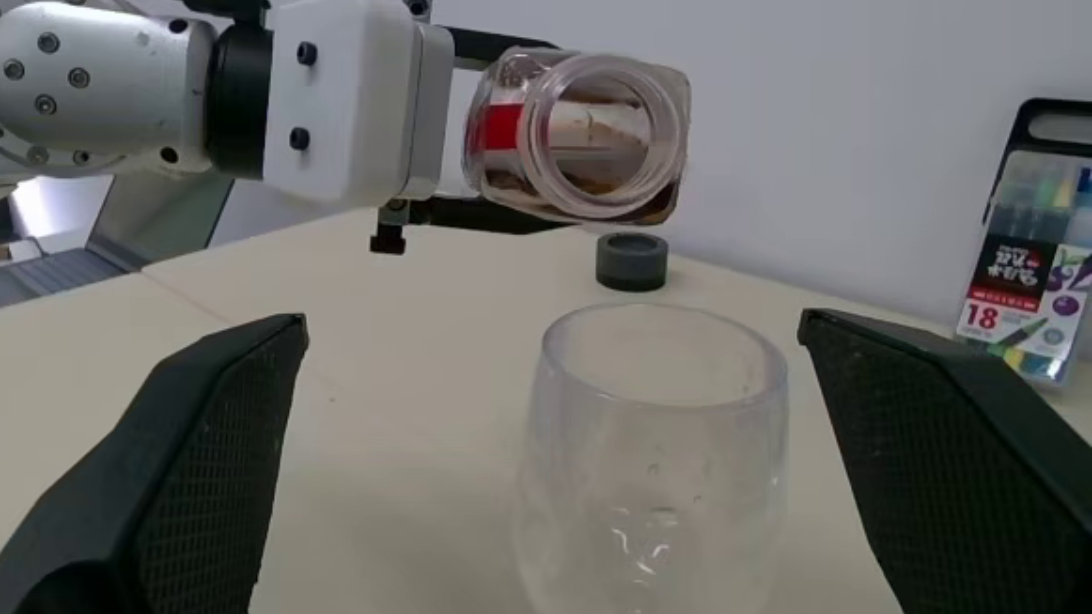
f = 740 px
Find the distance between the drink and the camera. I need it in centimeters.
17.9
Could you tell me the width of the drink? I need it in centimeters.
5.5
Jaw opening for the bottle? I need it in centimeters.
5.4
Where along the depth axis is the bottle, counting from the camera? I need it in centimeters.
17.6
